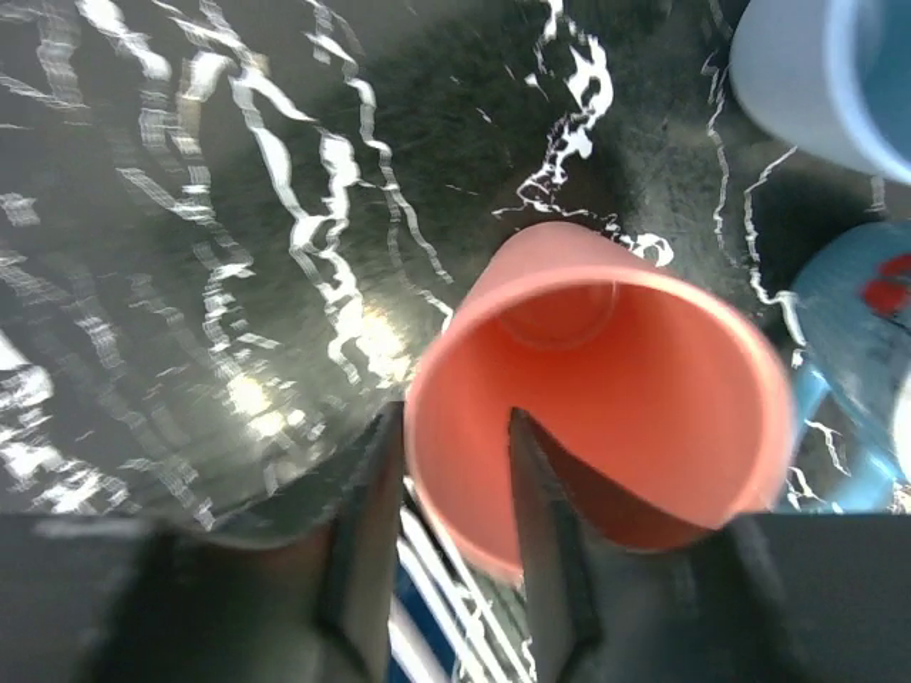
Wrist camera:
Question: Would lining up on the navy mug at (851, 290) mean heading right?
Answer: Yes.

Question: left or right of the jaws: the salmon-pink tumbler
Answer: right

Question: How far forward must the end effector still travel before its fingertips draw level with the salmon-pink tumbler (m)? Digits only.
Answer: 0.037

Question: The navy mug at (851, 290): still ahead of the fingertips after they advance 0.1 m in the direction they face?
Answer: No.

